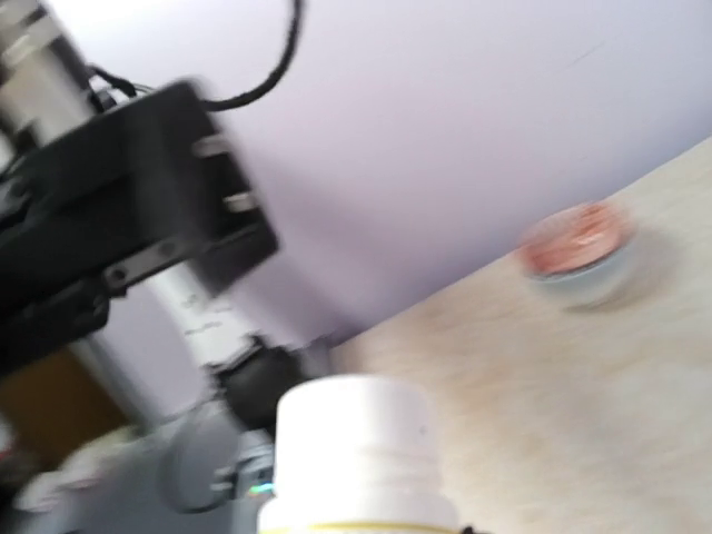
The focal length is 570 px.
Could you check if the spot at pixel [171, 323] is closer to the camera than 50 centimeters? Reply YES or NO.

NO

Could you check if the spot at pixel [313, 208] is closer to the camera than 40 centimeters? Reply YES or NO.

NO

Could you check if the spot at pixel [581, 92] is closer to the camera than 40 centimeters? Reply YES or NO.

NO

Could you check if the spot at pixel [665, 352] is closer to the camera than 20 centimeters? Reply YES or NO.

NO

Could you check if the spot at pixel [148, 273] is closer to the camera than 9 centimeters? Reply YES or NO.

NO

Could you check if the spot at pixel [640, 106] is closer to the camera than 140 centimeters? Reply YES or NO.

YES

